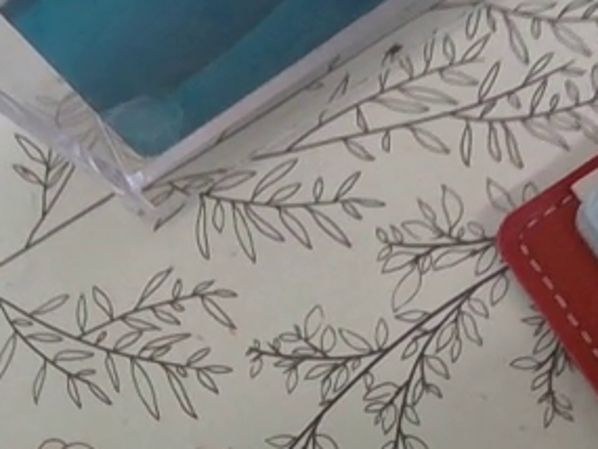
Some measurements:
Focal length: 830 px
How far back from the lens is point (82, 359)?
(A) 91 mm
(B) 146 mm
B
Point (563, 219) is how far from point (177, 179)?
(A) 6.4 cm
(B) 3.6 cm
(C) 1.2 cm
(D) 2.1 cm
A
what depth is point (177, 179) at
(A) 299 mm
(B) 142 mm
B
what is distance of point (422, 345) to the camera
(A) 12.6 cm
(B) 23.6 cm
A
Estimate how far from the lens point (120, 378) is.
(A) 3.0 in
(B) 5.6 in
B
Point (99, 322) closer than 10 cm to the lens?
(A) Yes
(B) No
B
